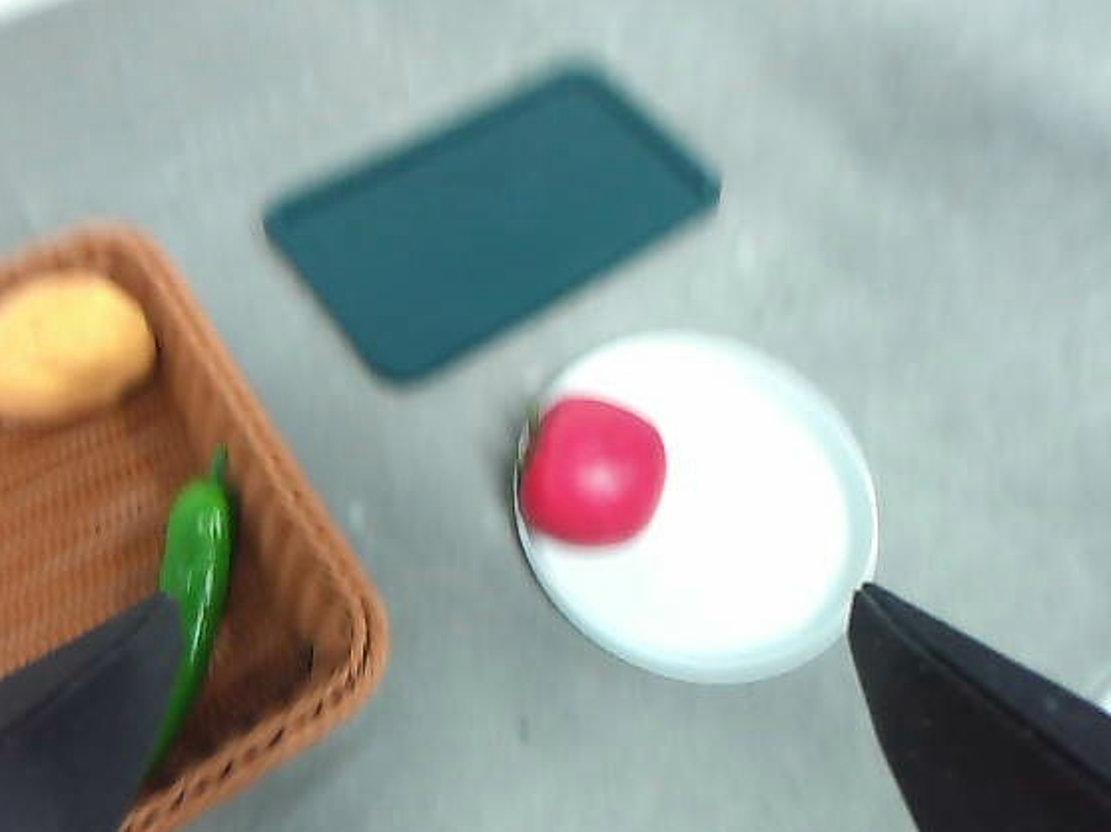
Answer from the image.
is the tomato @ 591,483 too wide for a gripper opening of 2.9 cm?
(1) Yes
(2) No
(1)
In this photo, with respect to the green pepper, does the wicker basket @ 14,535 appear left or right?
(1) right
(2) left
(2)
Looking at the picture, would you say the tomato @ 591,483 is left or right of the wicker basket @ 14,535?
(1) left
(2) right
(2)
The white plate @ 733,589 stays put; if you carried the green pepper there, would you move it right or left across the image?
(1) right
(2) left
(1)
